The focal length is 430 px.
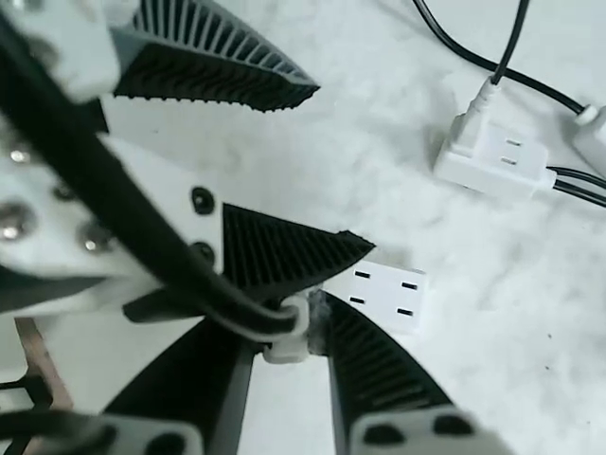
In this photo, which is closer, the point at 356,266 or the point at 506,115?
the point at 356,266

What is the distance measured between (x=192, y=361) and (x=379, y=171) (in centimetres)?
15.5

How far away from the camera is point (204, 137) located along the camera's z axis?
221mm

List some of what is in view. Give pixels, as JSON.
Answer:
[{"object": "black cord", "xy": [123, 227]}]

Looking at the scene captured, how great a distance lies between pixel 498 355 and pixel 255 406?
0.118 metres

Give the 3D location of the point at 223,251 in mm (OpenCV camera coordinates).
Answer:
(-20, 5, 95)

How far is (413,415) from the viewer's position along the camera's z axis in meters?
0.077

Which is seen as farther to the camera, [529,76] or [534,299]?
[529,76]

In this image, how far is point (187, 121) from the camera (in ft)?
0.728

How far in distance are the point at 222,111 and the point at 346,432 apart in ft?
0.606

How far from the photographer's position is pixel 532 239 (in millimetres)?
221

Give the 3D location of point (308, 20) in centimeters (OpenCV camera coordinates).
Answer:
(-0.2, -11.6, 24.1)

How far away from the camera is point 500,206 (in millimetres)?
224

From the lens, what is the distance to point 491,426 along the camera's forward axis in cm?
19.9

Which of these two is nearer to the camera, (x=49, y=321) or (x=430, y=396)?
(x=430, y=396)

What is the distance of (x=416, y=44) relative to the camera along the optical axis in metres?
0.242

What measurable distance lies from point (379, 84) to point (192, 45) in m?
0.152

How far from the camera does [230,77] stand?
0.112 metres
